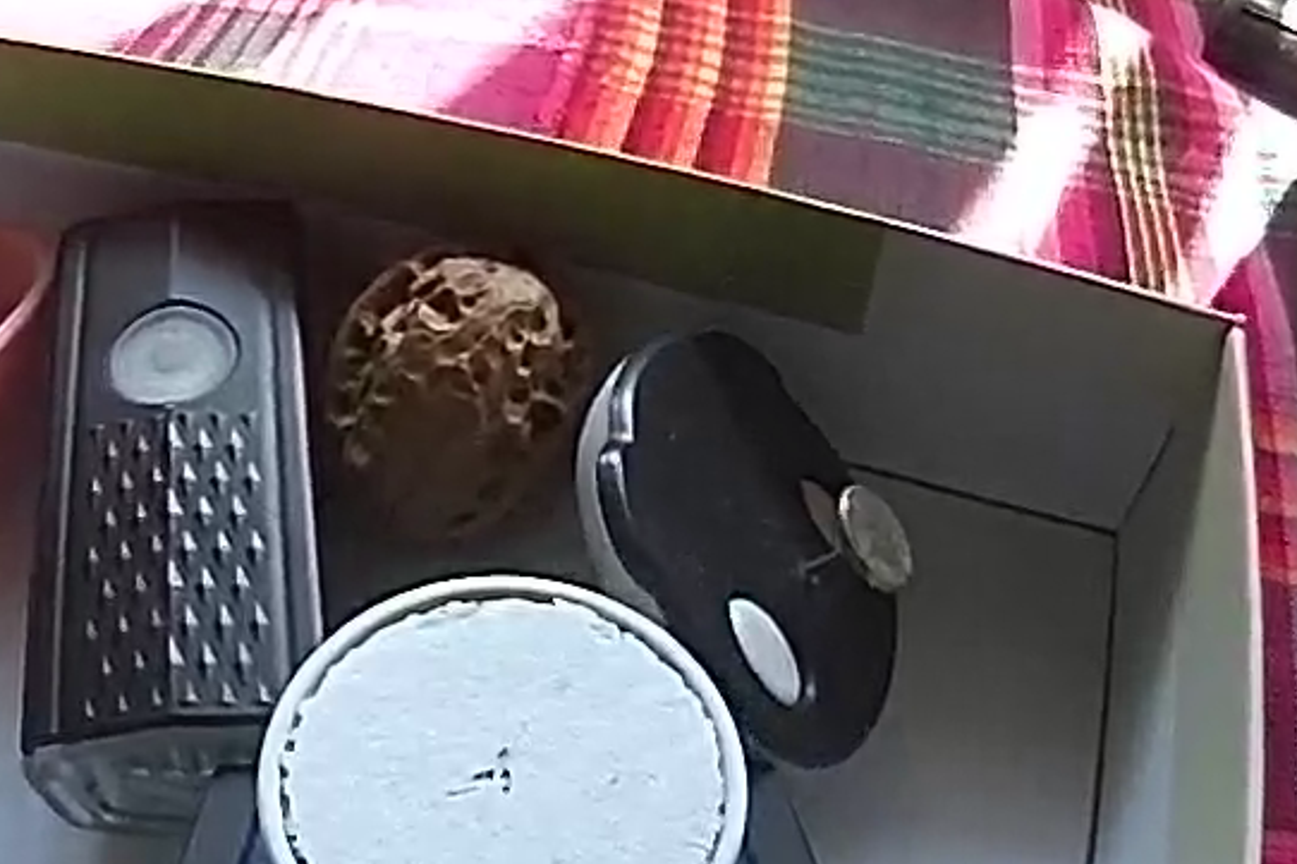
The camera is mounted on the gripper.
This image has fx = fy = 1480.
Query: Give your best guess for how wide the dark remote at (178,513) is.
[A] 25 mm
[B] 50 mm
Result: A
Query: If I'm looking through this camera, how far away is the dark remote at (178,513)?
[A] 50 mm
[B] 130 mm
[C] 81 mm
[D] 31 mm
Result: B
